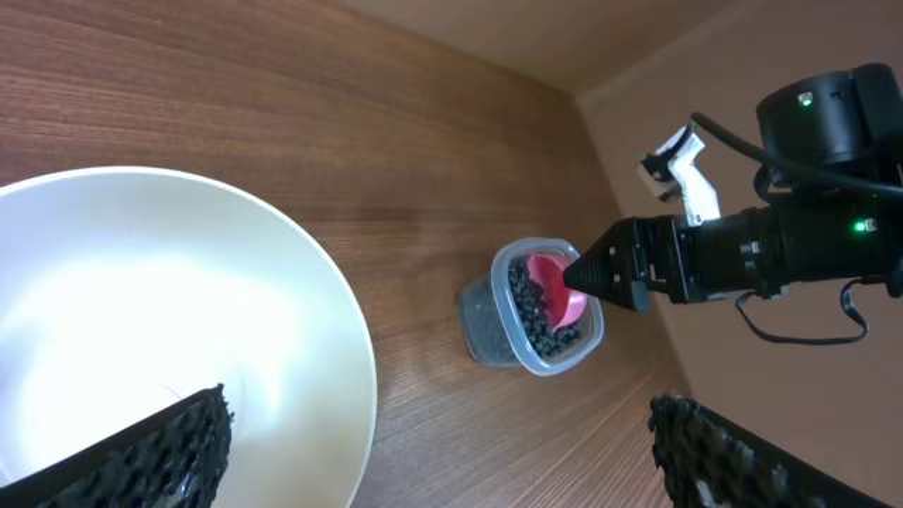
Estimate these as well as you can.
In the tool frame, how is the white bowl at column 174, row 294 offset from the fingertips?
Left: 14.4 cm / down: 5.0 cm / forward: 13.3 cm
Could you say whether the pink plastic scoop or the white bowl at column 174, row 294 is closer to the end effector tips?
The white bowl
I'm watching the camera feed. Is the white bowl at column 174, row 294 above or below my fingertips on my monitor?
Above
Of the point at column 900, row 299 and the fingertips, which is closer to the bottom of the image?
The fingertips
